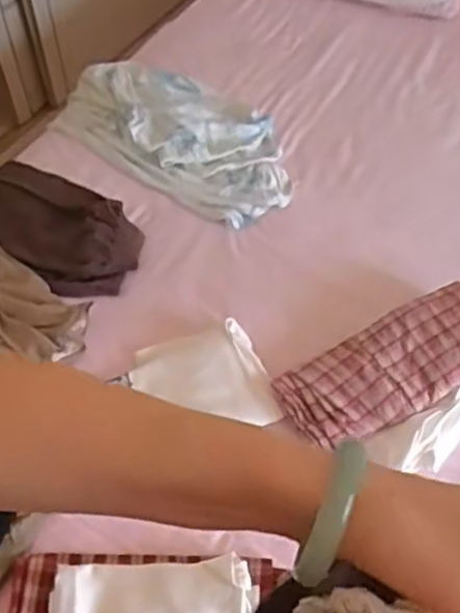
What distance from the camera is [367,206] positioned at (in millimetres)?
1314

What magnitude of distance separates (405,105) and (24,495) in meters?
1.34

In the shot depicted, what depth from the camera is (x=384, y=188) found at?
1.35m

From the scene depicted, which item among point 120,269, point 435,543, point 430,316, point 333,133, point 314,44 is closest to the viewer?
point 435,543

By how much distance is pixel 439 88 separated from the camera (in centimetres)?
152.6

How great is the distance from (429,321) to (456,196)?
36.3 cm

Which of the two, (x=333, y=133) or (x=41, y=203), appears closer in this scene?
(x=41, y=203)

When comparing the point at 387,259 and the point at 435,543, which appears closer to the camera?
the point at 435,543

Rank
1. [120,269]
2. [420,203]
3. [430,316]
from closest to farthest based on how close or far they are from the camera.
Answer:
[430,316]
[120,269]
[420,203]

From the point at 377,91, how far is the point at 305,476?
137.7 centimetres

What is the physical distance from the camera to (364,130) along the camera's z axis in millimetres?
1455

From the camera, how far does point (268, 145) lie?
1409 mm

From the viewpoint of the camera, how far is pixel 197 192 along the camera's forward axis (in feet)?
4.35

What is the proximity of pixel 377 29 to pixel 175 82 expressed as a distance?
47.2 cm

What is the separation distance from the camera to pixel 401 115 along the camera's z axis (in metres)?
1.47

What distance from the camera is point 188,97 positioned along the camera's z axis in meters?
1.48

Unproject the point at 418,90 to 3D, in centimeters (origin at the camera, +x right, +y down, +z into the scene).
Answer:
(37.8, -42.1, 152.6)

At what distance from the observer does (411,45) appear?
1.61 m

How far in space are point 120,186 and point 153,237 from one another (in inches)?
4.84

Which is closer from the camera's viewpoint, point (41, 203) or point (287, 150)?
point (41, 203)

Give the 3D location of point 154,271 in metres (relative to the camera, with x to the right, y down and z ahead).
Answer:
(-0.123, -0.052, 1.225)

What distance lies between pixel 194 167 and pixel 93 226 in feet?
0.75

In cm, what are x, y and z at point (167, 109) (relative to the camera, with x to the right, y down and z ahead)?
(-11.5, -35.8, 144.1)
